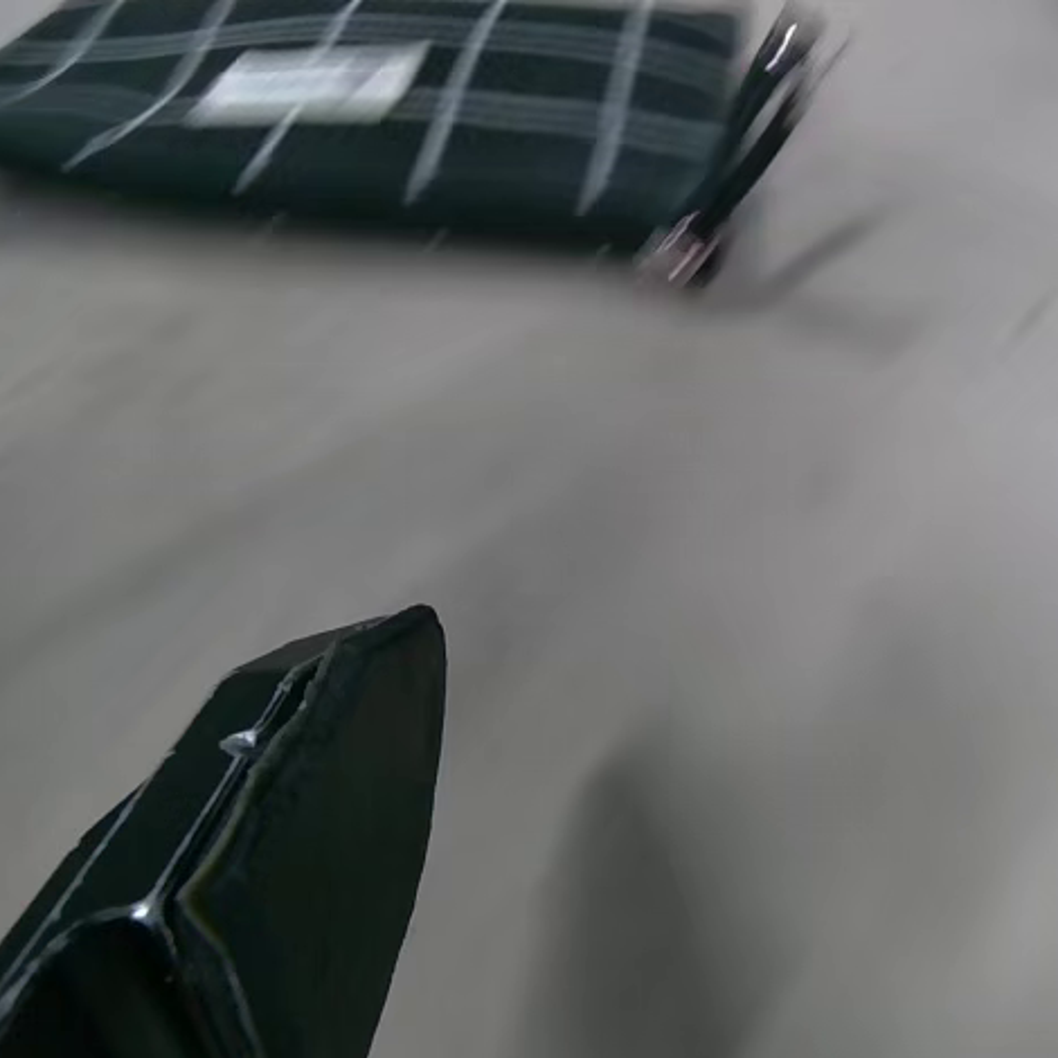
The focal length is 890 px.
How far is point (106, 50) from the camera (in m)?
0.239
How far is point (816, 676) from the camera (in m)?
0.140
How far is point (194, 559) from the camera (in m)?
0.155
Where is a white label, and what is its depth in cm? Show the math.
Pixel: (356, 84)
Endpoints: (209, 91), (411, 82)
Span in pixels = √((411 - 209)² + (91 - 82)²) = 202 px
Real span ≈ 5.3 cm
Depth = focal length · real span / span in pixels = 890 · 5.3 / 202 = 23.4 cm
